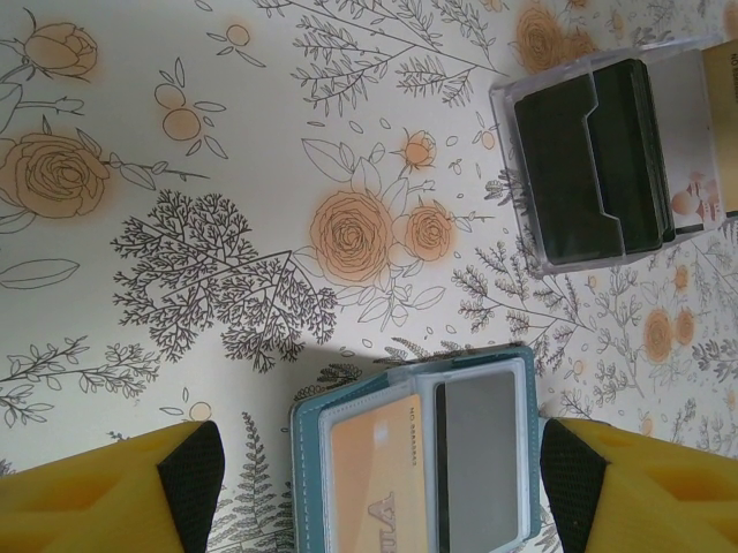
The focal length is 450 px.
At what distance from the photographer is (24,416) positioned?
0.133 metres

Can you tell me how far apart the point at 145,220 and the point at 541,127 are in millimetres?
189

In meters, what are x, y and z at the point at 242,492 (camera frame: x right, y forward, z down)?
(-0.049, 0.167, 0.081)

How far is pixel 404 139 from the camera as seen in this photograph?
0.209 metres

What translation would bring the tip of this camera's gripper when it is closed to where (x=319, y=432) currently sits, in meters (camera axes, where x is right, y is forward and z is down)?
(-0.019, 0.056, 0.017)

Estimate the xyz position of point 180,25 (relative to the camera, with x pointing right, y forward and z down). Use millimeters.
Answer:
(-68, 158, -89)

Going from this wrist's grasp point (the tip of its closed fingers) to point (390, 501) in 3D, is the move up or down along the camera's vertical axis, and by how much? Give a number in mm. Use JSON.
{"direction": "down", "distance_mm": 54}

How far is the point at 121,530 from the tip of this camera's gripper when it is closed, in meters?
0.049

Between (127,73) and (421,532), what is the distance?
210 mm

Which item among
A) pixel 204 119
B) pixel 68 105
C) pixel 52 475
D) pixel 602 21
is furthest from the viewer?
pixel 602 21

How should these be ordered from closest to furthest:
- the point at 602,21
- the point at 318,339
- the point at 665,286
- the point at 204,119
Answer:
the point at 204,119 < the point at 318,339 < the point at 602,21 < the point at 665,286

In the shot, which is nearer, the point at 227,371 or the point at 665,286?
the point at 227,371

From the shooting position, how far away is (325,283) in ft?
0.611

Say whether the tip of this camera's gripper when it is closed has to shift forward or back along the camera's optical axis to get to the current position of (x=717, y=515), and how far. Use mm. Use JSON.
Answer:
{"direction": "back", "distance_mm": 37}

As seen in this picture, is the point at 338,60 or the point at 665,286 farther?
the point at 665,286

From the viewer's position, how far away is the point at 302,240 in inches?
7.14

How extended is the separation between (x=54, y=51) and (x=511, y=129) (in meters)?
0.202

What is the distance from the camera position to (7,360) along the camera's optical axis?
0.132 m

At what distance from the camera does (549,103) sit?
0.224 m

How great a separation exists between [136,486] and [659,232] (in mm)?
233

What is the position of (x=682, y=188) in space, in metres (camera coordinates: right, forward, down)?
(0.163, 0.235, -0.047)

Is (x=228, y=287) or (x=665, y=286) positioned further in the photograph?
(x=665, y=286)

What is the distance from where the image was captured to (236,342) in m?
0.167

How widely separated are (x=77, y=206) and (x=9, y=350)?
0.047m

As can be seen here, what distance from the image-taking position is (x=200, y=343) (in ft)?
0.526

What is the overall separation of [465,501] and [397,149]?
0.167 metres

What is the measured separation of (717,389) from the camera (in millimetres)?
376
